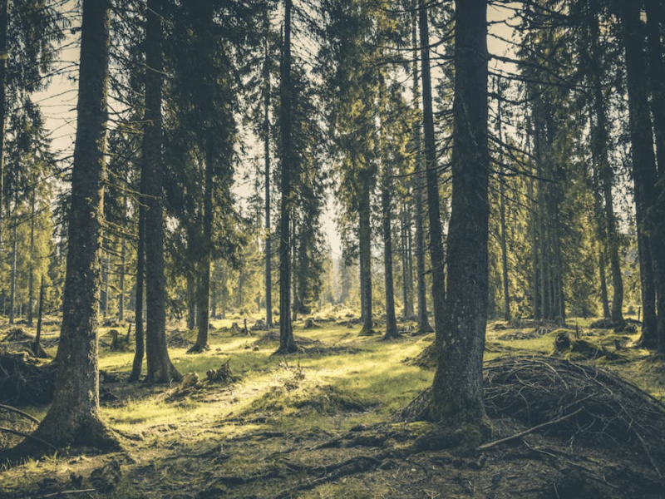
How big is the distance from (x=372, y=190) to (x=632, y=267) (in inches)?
351

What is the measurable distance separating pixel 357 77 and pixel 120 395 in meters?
11.5

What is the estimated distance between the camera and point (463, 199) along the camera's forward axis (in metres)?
5.84

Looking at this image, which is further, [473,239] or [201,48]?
[201,48]

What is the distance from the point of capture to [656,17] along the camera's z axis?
1017cm

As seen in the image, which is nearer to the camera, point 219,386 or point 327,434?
point 327,434

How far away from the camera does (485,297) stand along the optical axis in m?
5.83

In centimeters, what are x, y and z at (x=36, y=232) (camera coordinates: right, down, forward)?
(-2512, -145, 3284)

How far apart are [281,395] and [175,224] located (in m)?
6.18

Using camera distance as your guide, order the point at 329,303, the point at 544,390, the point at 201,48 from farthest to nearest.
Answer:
the point at 329,303 > the point at 201,48 > the point at 544,390

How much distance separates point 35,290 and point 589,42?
40.2 metres

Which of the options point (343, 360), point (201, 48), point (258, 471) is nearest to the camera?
point (258, 471)

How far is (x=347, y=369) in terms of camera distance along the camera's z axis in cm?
1198

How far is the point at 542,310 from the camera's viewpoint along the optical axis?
26.4m

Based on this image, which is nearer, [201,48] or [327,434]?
[327,434]

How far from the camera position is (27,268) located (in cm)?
3525

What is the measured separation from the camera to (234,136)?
548 inches

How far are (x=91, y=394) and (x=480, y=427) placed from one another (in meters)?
5.82

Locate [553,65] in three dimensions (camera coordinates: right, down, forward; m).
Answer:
(6.26, -5.22, 10.96)

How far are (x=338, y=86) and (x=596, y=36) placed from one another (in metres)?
7.70

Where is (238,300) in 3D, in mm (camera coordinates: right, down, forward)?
(-12367, 6761, 51094)

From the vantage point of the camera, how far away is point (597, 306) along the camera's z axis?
3747 cm

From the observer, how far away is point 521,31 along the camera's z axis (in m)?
6.59
